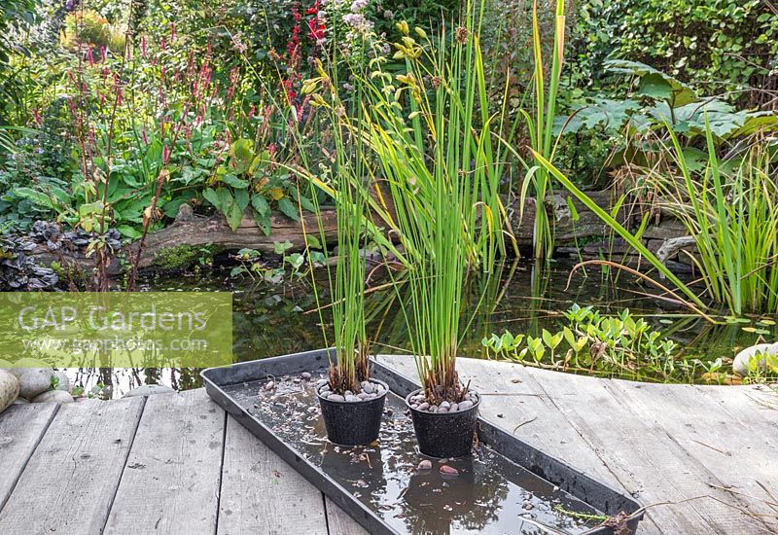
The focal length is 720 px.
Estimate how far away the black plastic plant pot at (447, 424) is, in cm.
152.3
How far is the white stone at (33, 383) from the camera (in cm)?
216.6
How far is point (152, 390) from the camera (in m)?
2.342
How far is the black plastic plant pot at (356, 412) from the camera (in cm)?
158.8
